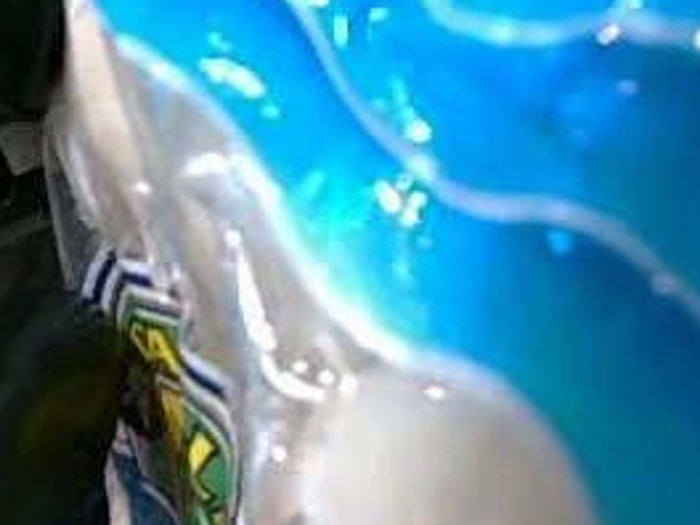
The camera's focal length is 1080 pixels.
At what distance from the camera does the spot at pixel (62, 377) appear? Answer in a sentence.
Looking through the camera, the spot at pixel (62, 377) is about 8.4 cm away.
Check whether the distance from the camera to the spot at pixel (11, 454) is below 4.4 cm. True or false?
False.
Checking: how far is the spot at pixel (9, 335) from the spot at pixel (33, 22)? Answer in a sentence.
The actual distance between the spot at pixel (9, 335) and the spot at pixel (33, 22) is close to 2.5 cm.
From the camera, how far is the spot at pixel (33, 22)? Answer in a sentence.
The camera sees the spot at pixel (33, 22) at a depth of 8.1 cm.
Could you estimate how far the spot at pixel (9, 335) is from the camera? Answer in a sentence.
The depth of the spot at pixel (9, 335) is 8.5 cm.
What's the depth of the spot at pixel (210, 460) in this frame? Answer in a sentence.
The distance between the lens and the spot at pixel (210, 460) is 7.9 cm.
